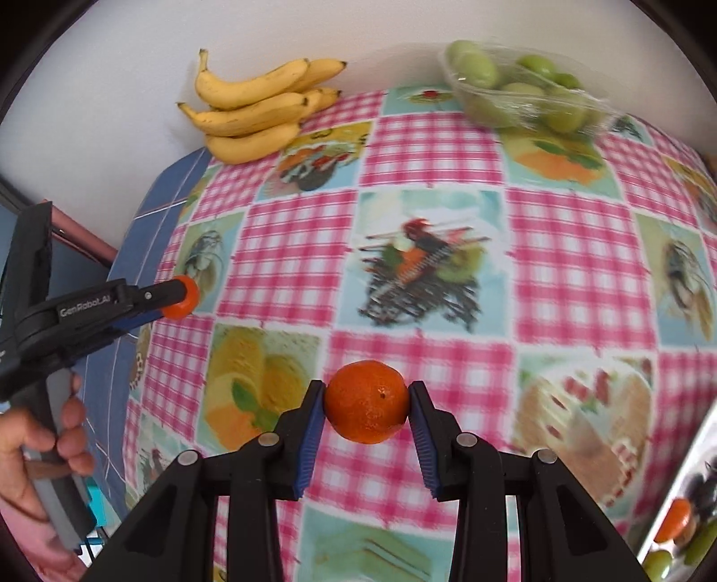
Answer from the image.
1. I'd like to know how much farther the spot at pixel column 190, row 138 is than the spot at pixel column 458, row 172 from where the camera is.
around 0.189 m
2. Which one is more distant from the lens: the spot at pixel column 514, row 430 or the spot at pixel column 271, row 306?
the spot at pixel column 271, row 306
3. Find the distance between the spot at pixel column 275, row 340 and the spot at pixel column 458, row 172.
around 0.201 m
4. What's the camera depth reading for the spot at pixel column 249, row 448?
around 0.073 m
